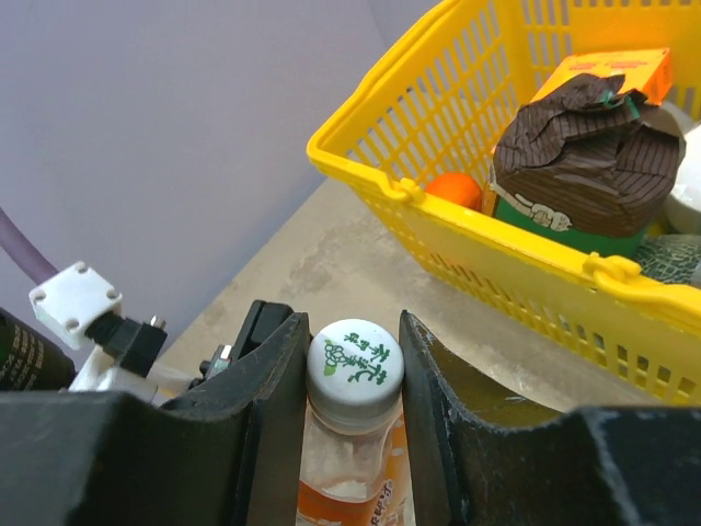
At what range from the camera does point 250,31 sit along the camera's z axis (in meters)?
0.636

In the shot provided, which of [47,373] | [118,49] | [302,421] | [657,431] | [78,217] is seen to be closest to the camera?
[657,431]

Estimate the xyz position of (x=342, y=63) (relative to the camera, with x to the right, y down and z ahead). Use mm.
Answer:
(-30, -361, 748)

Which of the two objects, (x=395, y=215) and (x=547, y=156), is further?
(x=395, y=215)

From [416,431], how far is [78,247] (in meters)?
0.661

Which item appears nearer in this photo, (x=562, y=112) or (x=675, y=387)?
(x=562, y=112)

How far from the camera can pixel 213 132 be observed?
66.2 cm

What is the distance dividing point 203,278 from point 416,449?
0.709 m

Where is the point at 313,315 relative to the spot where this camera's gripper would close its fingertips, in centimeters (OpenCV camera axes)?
(-6.4, 4.7, 47.1)

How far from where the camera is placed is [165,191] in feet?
2.149

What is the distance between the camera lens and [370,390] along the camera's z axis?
0.393 ft

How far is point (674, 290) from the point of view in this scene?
0.196 m

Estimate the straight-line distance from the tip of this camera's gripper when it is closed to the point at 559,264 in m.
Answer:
0.145

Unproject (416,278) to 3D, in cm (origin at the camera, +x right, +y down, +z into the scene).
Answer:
(7.6, 1.2, 57.2)

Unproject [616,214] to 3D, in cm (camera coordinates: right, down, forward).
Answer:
(15.6, -3.4, 26.0)

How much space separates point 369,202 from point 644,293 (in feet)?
0.911

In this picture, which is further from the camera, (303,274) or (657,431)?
(303,274)

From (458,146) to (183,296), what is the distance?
0.517m

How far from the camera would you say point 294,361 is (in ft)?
0.350

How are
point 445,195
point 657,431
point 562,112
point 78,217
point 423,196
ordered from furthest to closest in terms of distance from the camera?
point 78,217 → point 445,195 → point 423,196 → point 562,112 → point 657,431

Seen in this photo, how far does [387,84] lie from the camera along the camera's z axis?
0.432 meters

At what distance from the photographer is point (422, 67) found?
1.474 feet

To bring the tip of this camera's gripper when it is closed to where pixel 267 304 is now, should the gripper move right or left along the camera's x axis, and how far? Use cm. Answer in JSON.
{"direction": "left", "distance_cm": 4.2}

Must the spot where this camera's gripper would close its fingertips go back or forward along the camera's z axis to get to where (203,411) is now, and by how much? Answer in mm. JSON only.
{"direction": "back", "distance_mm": 82}

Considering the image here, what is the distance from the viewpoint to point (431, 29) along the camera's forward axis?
444mm

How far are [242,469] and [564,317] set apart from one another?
0.332 m

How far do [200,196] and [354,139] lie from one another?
14.18 inches
